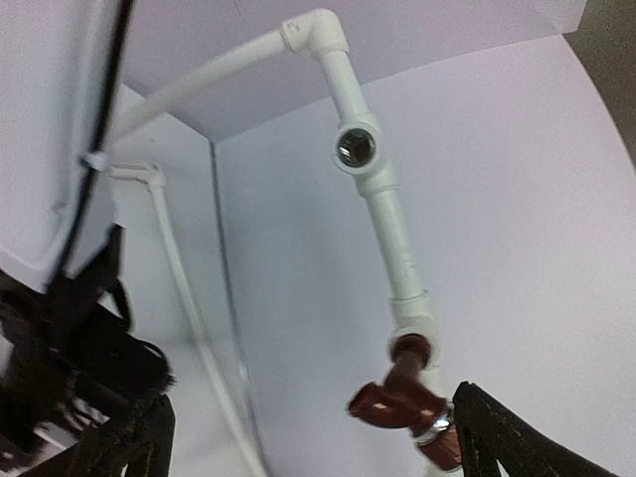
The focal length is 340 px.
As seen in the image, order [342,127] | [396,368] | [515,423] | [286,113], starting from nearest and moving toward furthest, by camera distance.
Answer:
1. [515,423]
2. [396,368]
3. [342,127]
4. [286,113]

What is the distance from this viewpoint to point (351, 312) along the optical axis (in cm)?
66.0

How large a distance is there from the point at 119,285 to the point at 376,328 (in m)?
0.51

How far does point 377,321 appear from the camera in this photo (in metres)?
0.64

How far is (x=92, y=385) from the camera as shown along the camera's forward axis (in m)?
0.18

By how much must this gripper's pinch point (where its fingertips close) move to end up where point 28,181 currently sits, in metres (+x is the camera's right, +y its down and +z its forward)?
(-0.112, -0.074, 0.006)

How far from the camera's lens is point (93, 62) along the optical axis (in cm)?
9.8

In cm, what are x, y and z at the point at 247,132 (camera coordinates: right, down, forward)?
(-15.9, -27.0, 83.0)

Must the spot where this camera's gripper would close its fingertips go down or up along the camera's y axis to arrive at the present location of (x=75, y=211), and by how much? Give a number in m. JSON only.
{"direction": "up", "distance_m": 0.064}

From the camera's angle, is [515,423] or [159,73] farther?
[159,73]

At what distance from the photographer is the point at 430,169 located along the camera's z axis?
65.0 cm

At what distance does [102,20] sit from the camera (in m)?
0.09

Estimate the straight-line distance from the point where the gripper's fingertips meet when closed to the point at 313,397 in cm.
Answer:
62.4

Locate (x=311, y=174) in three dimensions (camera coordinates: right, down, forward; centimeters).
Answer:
(0.2, -14.2, 74.4)

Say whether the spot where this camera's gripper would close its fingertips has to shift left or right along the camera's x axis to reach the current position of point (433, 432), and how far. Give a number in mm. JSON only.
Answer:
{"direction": "right", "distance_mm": 61}

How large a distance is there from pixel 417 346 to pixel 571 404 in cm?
54.0

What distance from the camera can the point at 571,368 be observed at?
18.93 inches

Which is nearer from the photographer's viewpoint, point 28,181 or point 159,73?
point 28,181

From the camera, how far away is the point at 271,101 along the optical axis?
743 millimetres

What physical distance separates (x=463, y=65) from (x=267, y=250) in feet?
2.02

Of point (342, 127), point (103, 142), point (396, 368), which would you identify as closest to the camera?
point (103, 142)

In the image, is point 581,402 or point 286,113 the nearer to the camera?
point 581,402

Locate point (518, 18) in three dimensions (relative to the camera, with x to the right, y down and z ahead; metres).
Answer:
(0.449, -0.478, 0.539)

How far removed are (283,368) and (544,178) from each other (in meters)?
0.66

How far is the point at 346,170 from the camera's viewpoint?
0.24 meters

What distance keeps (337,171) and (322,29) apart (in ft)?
1.56

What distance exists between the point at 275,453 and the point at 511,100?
3.037 ft
